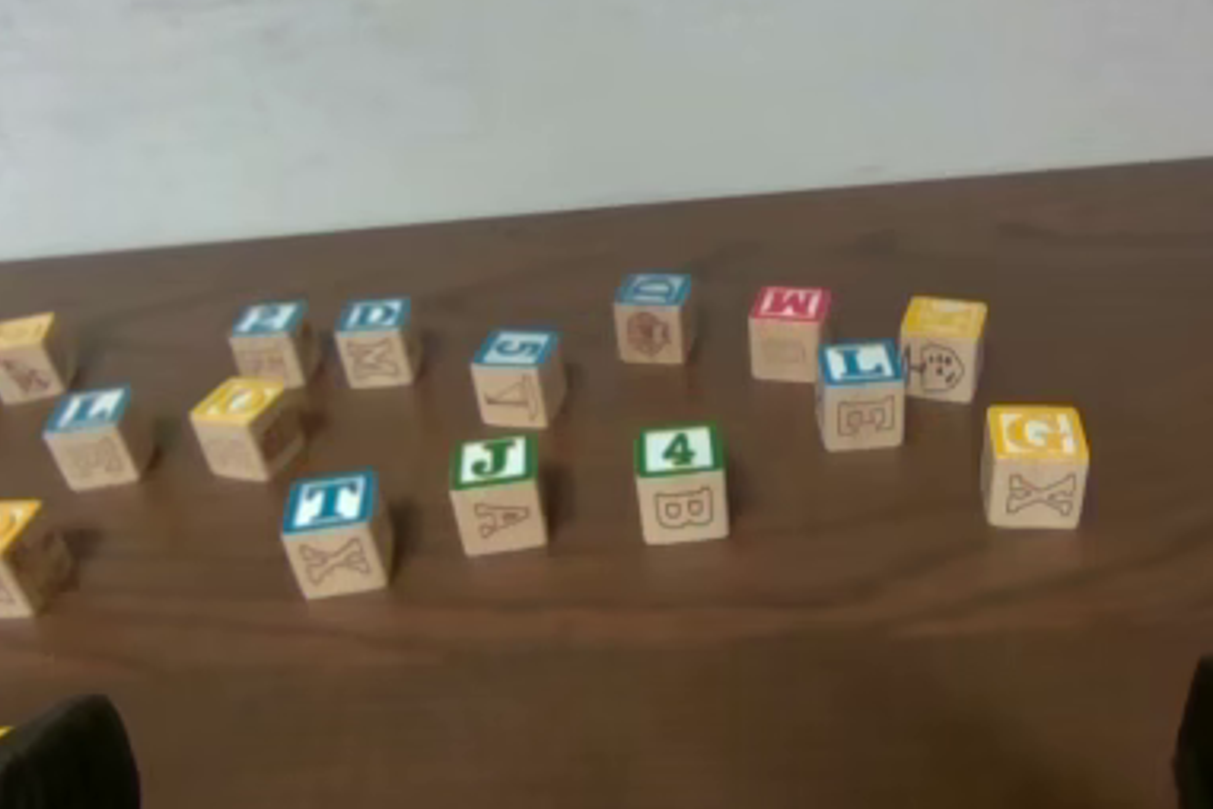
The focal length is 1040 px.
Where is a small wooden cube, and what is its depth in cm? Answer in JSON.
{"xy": [1039, 453], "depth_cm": 33.8}
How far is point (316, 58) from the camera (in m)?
0.577
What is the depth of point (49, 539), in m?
0.376
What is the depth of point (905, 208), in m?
0.573
